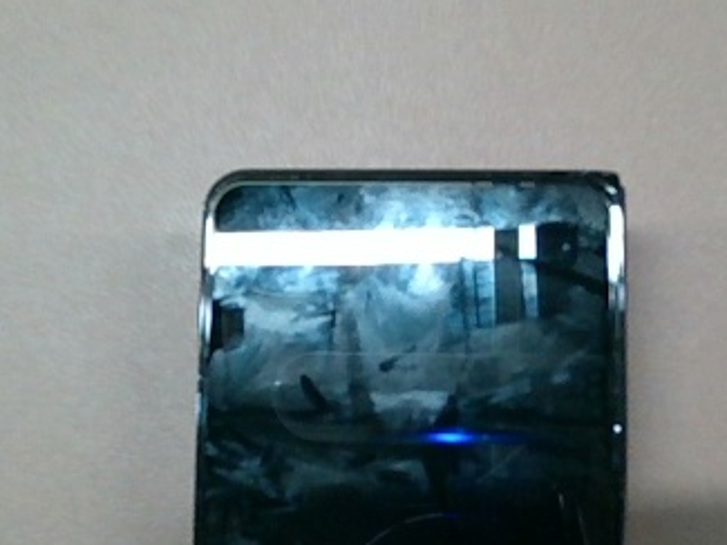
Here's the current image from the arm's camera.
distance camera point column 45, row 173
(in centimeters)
Approximately 19.5cm.
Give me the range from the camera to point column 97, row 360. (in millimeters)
Approximately 188mm.
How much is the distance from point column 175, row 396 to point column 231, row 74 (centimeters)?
Approximately 6.9cm.
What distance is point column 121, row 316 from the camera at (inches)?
Approximately 7.4in.
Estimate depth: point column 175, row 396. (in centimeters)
Approximately 18.4cm.
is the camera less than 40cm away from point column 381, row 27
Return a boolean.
True
